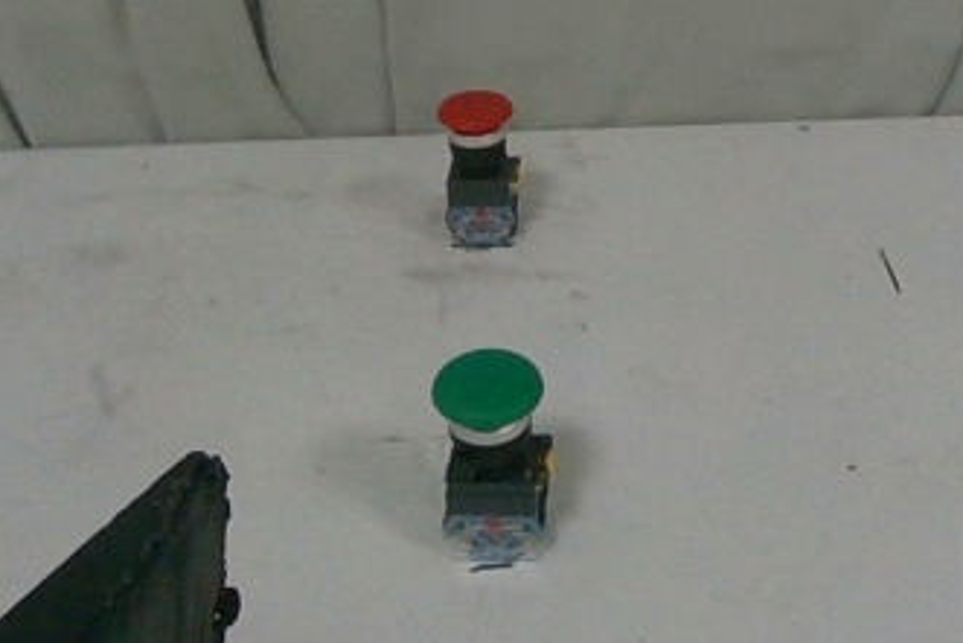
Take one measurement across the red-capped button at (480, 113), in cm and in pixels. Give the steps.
Real size ≈ 3.6 cm
Edges: (437, 113), (510, 113)
Size in pixels = 510 − 437 = 73 px
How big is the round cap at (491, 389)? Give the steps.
Real size ≈ 3.7 cm
Edges: (443, 413), (537, 367)
Size in pixels = √((537 − 443)² + (413 − 367)²) = 105 px
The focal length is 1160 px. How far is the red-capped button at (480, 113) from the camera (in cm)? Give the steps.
Distance from the camera = focal length × real size ÷ size in pixels = 1160 × 3.6 ÷ 73 = 57.2 cm
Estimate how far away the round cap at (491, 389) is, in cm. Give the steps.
Distance from the camera = focal length × real size ÷ size in pixels = 1160 × 3.7 ÷ 105 = 40.9 cm
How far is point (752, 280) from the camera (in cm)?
58.4
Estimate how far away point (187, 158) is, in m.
0.708
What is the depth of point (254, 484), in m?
0.471
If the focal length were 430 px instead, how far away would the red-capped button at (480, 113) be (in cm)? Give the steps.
Distance from the camera = focal length × real size ÷ size in pixels = 430 × 3.6 ÷ 73 = 21.2 cm
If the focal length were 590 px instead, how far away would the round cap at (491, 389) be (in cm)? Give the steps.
Distance from the camera = focal length × real size ÷ size in pixels = 590 × 3.7 ÷ 105 = 20.8 cm
